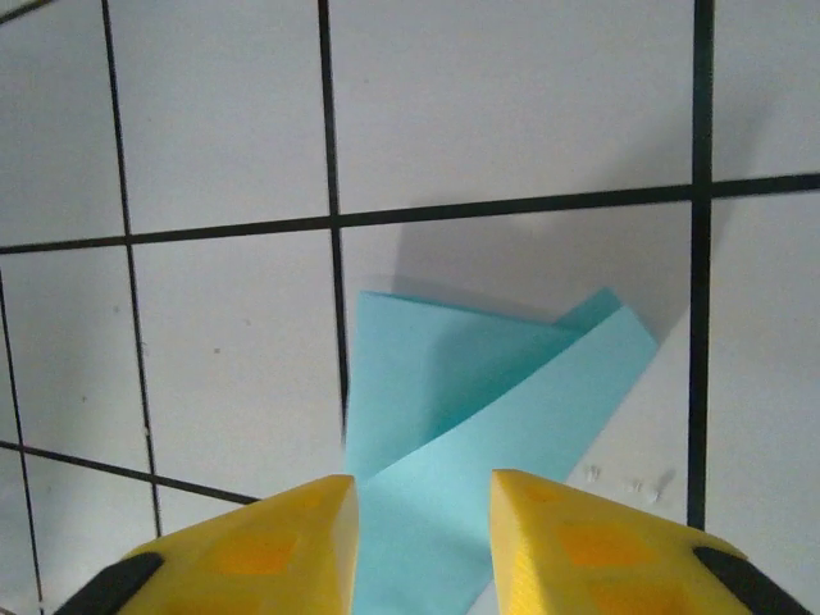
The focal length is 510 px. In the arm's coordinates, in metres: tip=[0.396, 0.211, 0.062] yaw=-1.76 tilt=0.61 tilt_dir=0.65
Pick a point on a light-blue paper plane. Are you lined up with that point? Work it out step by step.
Light-blue paper plane: at (463, 393)
Going straight down, the gripper lands at: (502, 427)
Offset right in the image ≈ -0.012 m
Offset up in the image ≈ 0.007 m
Image right, in the arm's axes = (cos(yaw), sin(yaw)) = (cos(-1.76), sin(-1.76)) = (-0.188, -0.982)
Image up, in the arm's axes = (-sin(yaw), cos(yaw)) = (0.982, -0.188)
Move = offset right · image right + offset up · image up = -0.012 · (-0.188, -0.982) + 0.007 · (0.982, -0.188) = (0.009, 0.010) m
New position = tip + move = (0.396, 0.211) + (0.009, 0.010) = (0.405, 0.221) m
Length of the move = √(0.009² + 0.010²) = 0.013 m
Lined up (within 0.02 m)? 0.013 < 0.02, so yes
